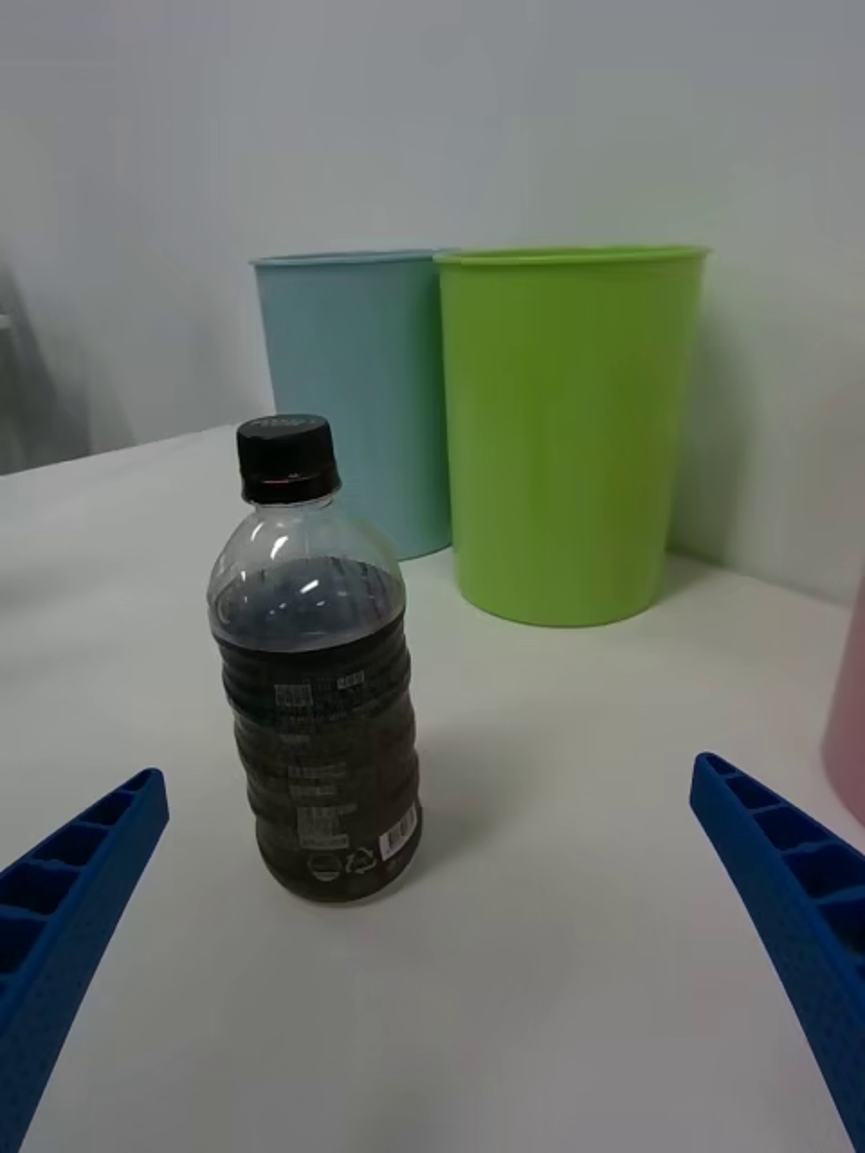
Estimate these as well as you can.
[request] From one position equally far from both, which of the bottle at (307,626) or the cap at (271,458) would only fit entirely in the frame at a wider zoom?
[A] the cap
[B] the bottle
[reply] B
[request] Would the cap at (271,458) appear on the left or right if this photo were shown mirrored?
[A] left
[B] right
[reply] B
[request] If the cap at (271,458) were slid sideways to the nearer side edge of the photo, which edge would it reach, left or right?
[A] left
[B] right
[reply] A
